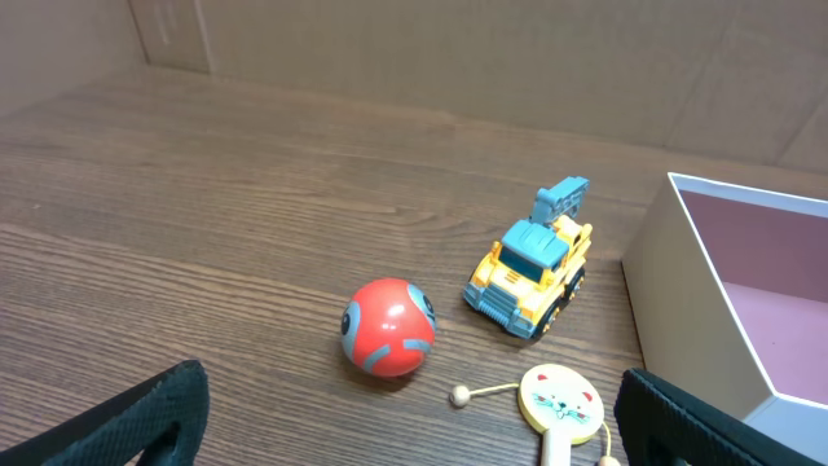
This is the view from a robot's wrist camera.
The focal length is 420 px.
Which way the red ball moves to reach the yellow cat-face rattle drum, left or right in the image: right.
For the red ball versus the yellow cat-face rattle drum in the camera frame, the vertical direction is up.
